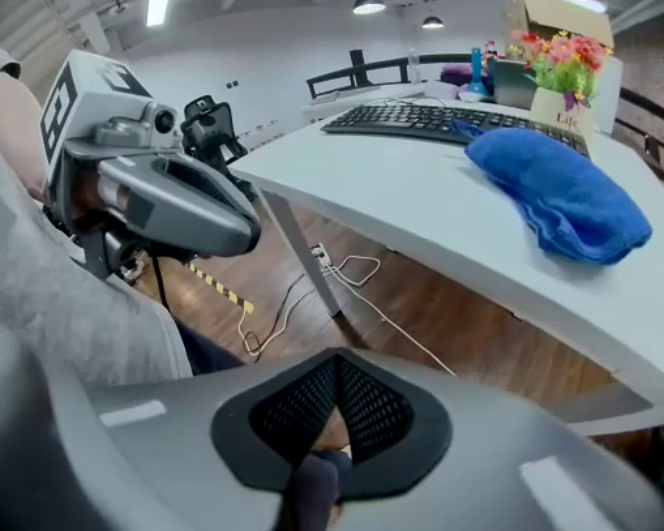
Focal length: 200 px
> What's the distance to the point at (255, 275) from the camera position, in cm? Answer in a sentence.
Along the camera's viewing axis, the point at (255, 275) is 124 cm out.
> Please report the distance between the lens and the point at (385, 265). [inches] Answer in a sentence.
In this image, the depth of the point at (385, 265) is roughly 41 in.
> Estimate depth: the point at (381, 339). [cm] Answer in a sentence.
Seen from the camera, the point at (381, 339) lies at a depth of 80 cm.
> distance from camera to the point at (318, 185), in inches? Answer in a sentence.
The point at (318, 185) lies at roughly 8 in from the camera.
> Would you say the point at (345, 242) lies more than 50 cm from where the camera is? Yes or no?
Yes
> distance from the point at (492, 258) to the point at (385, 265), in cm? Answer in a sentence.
A straight line from the point at (492, 258) to the point at (385, 265) would be 95 cm long.
